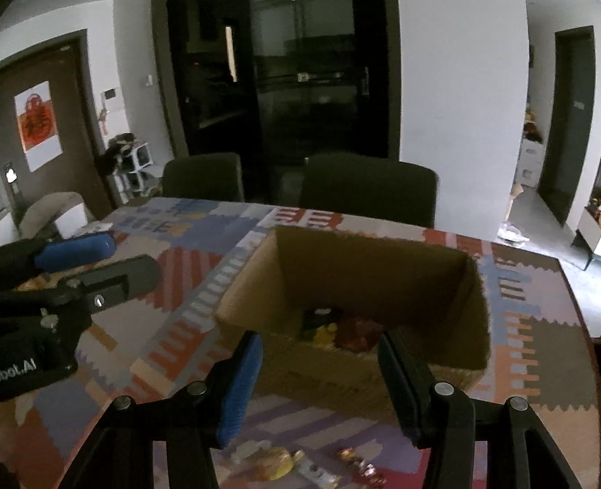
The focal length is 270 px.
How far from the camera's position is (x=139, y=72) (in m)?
1.463

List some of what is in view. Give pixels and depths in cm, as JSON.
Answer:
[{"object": "yellow wrapped candy", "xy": [276, 461], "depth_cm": 21.3}]

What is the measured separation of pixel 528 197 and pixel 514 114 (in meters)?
2.101

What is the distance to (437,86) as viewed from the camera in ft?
3.073

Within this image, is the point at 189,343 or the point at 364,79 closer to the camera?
the point at 189,343

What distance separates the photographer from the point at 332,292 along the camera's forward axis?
1.149 feet

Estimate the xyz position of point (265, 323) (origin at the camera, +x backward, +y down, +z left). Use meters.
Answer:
(-0.323, 0.097, 0.044)

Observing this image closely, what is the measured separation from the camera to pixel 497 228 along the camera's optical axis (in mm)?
1167

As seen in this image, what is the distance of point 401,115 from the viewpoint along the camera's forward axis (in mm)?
1089

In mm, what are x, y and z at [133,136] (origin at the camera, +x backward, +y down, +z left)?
(-1761, -891, 1363)

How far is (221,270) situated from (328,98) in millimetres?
1165

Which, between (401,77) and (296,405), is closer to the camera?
(296,405)

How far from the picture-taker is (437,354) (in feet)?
0.955

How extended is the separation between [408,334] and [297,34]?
148.0 cm

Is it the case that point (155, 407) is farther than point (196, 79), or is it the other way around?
point (196, 79)

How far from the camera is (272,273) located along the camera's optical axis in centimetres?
32.8

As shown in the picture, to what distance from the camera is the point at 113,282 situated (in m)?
0.095

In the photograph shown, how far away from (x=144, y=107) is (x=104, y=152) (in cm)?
49.8
